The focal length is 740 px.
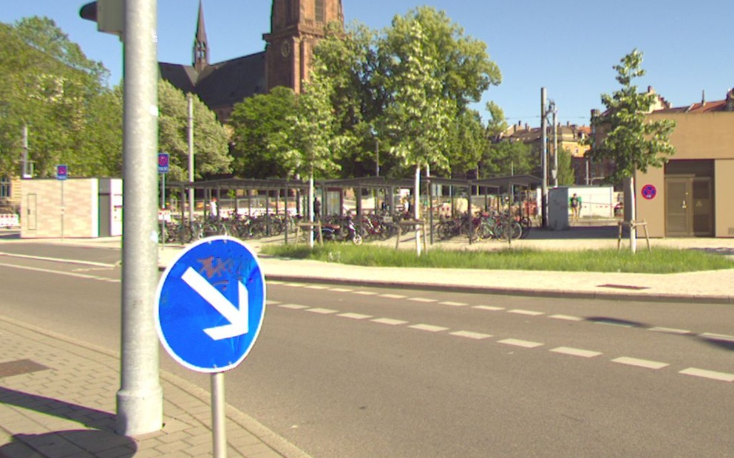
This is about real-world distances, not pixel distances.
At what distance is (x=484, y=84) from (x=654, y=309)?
63.6 meters

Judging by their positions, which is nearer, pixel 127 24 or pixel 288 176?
pixel 127 24

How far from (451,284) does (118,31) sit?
9179 millimetres

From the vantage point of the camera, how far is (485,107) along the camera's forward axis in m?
73.5

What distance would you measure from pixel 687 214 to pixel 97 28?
25.0 meters

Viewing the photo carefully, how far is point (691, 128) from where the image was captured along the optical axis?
83.0 feet

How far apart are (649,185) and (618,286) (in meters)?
14.9

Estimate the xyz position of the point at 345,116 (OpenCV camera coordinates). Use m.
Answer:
(-1.97, -11.10, 75.38)

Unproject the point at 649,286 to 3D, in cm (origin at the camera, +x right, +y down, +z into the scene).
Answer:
(482, 99, 1209)

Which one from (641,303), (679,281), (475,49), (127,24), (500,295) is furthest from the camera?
(475,49)

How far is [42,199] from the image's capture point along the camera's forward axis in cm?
3824

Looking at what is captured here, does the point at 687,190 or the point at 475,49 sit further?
the point at 475,49

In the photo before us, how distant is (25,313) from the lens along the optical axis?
1103cm

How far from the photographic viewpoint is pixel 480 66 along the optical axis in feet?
231

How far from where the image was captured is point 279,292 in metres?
13.4

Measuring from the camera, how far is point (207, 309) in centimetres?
1095

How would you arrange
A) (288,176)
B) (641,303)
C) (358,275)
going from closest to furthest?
(641,303), (358,275), (288,176)

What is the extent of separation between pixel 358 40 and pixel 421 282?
219 ft

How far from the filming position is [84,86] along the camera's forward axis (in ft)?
265

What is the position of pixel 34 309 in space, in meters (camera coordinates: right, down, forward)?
(-4.63, 1.09, 11.57)

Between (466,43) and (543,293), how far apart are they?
2579 inches

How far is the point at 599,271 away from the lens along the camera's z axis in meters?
15.5

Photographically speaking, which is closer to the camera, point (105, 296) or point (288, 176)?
point (105, 296)
